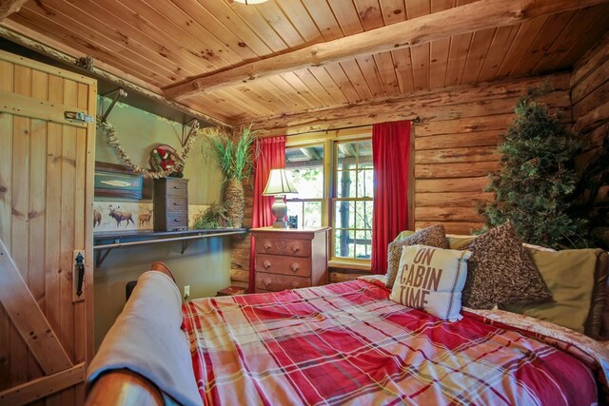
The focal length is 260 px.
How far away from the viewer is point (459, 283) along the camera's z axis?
1.40m

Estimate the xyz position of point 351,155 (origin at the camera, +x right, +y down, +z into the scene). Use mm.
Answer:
(543, -549, 3053)

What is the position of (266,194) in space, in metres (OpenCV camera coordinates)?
(-0.39, -0.09, 2.74)

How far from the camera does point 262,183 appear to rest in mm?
3260

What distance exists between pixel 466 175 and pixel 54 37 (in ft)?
11.0

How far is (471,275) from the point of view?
1.46 metres

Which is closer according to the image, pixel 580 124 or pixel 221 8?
pixel 221 8

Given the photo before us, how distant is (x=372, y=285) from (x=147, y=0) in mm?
2232

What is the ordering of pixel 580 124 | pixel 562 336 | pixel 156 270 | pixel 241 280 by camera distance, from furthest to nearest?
pixel 241 280
pixel 580 124
pixel 156 270
pixel 562 336

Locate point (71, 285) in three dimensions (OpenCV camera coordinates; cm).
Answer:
(-137, 49, 155)

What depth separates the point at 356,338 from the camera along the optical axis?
3.64ft

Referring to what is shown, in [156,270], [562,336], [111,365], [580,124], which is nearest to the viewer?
[111,365]

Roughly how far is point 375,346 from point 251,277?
212 centimetres

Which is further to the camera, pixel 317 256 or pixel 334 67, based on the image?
pixel 317 256

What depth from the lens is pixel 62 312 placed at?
4.96 ft

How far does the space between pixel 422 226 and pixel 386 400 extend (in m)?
2.04

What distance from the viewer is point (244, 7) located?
5.08 feet

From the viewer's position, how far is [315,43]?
187 cm

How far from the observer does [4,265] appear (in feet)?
4.34

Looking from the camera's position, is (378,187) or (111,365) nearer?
(111,365)

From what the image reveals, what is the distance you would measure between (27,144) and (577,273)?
282 cm

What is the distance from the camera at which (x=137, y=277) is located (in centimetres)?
242

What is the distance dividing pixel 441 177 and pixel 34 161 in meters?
2.95
